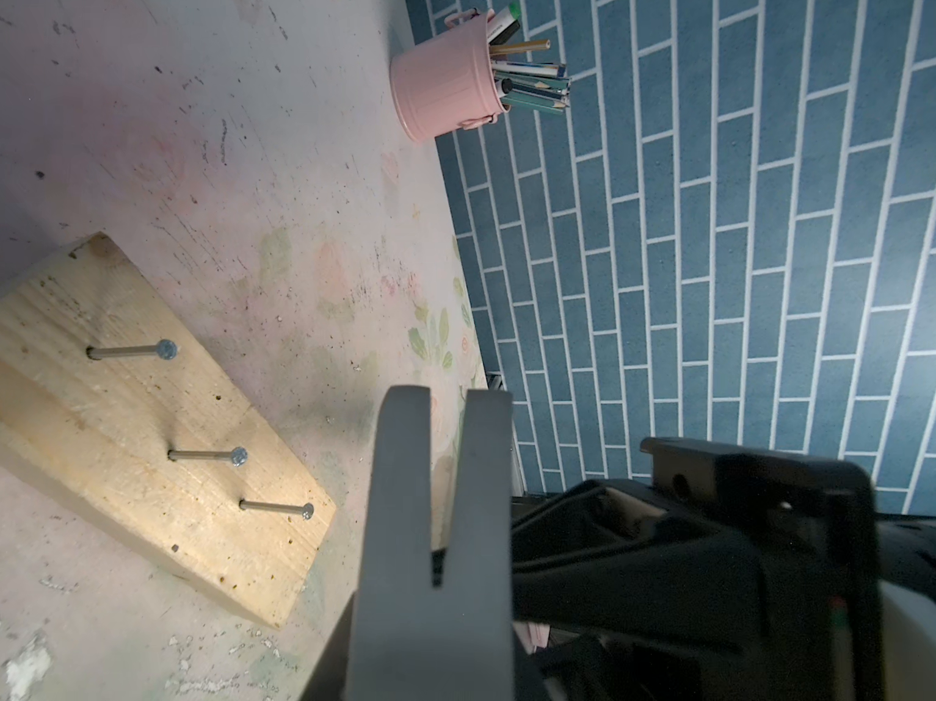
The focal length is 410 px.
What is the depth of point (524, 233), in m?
0.662
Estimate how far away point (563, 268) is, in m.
0.660
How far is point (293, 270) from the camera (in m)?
0.318
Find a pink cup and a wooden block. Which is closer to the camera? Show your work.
Pink cup: pixel (441, 77), depth ~ 44.4 cm
Wooden block: pixel (78, 422), depth ~ 15.7 cm
Comparison: 15.7 < 44.4
Closer: wooden block
